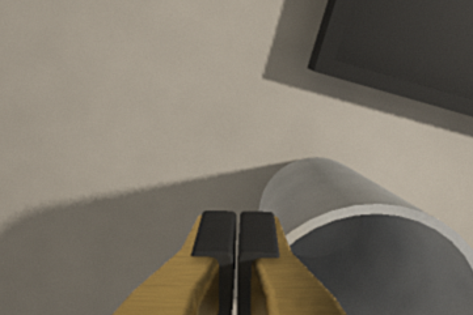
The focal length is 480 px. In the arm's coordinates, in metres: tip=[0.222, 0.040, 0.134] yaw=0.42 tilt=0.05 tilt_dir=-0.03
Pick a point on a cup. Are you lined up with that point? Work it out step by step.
Cup: at (379, 255)
Going straight down, the gripper lands at: (234, 153)
Error right in the image ≈ 0.066 m
Error up in the image ≈ -0.039 m
Image right, in the arm's axes = (cos(yaw), sin(yaw)) = (cos(0.42), sin(0.42)) = (0.913, 0.408)
Image up, in the arm's axes = (-sin(yaw), cos(yaw)) = (-0.408, 0.913)
Move = error right · image right + error up · image up = 0.066 · (0.913, 0.408) + (-0.039) · (-0.408, 0.913) = (0.076, -0.009) m
Goal = tip + move = (0.222, 0.040) + (0.076, -0.009) = (0.298, 0.031) m
Distance to move = √(0.076² + (-0.009)²) = 0.077 m
Lined up (within 0.02 m)? 0.077 ≥ 0.02, so no
